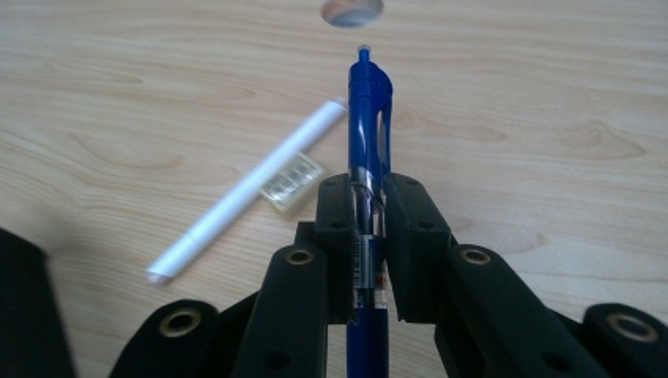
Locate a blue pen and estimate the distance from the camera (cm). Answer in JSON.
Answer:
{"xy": [367, 118], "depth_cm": 11.7}

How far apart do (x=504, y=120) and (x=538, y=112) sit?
2.0 cm

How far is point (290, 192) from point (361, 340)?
0.10 metres

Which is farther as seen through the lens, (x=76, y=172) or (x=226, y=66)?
(x=226, y=66)

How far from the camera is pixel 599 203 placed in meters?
0.17

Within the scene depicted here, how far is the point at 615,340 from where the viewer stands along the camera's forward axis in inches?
2.09

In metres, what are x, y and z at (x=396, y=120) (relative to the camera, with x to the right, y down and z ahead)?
(0.038, -0.042, 0.210)

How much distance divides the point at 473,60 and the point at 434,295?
0.20 meters

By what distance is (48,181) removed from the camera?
0.735ft

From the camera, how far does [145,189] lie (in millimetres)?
209

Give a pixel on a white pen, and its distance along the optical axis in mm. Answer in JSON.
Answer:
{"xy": [252, 189], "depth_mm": 188}

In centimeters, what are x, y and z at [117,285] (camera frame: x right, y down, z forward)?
(-11.5, 5.2, 18.0)

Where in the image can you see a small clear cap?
(292, 183)

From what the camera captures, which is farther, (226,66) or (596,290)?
(226,66)

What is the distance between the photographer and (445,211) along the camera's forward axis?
176mm

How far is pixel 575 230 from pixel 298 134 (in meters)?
0.15

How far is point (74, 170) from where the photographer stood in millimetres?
226

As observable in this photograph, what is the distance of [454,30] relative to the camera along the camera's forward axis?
0.24 m

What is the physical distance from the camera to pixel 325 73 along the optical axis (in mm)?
239

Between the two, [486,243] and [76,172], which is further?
[76,172]
